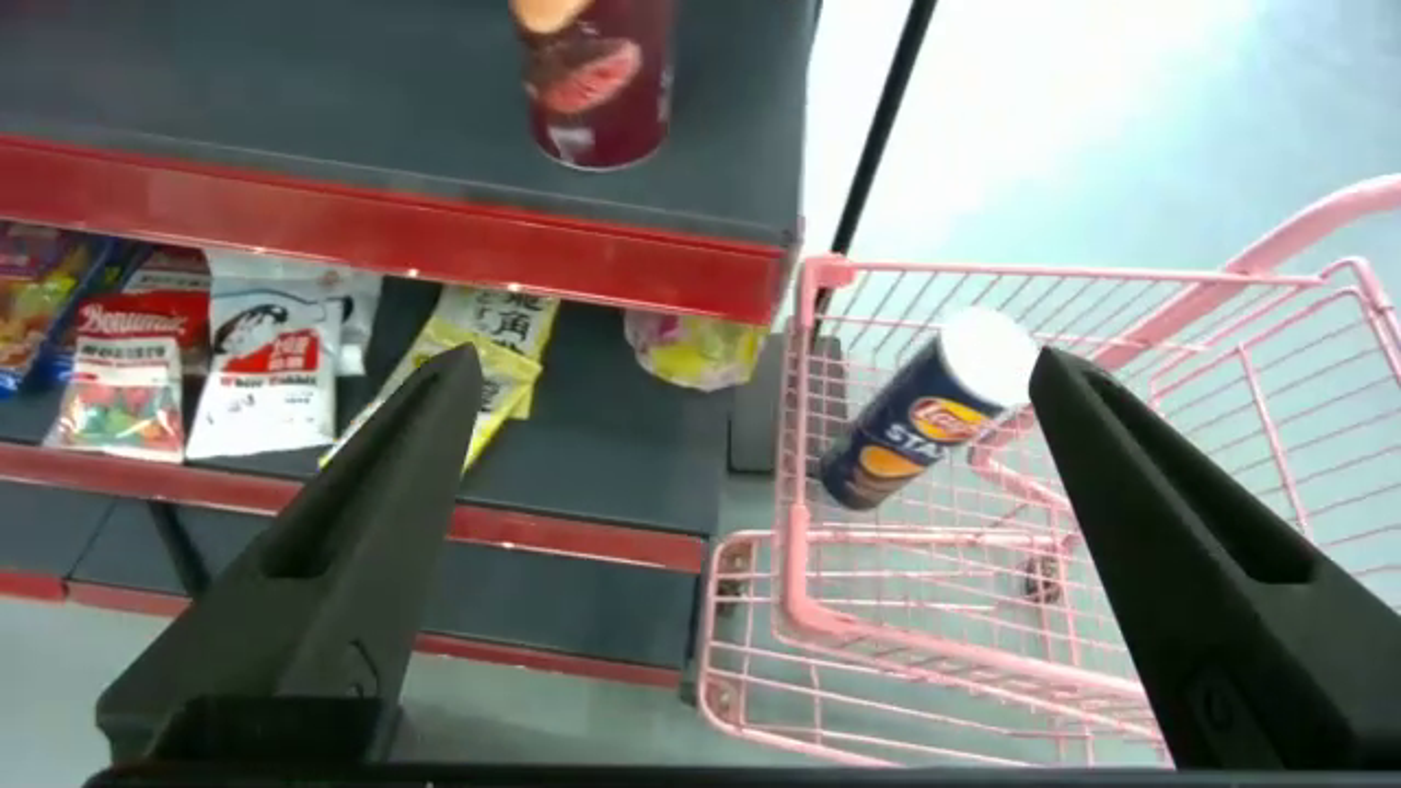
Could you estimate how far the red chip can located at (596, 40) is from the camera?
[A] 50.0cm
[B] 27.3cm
[B]
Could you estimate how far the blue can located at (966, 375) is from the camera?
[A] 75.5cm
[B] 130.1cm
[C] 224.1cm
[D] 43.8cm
[D]
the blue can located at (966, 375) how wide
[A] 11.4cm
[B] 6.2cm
[B]
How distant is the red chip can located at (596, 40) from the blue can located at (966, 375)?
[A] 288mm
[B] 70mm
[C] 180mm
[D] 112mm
[A]
